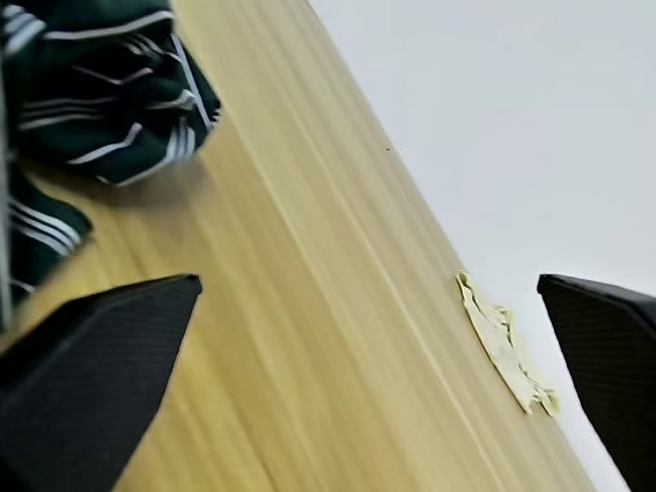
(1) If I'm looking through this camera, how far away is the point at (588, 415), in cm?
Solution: 7.3 cm
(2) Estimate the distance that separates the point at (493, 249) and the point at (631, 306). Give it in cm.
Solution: 60.7 cm
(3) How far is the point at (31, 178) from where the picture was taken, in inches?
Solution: 5.8 in
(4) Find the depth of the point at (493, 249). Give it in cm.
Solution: 61.7 cm
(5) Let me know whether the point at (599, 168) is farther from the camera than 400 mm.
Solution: Yes
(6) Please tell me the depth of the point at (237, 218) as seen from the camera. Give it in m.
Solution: 0.235 m
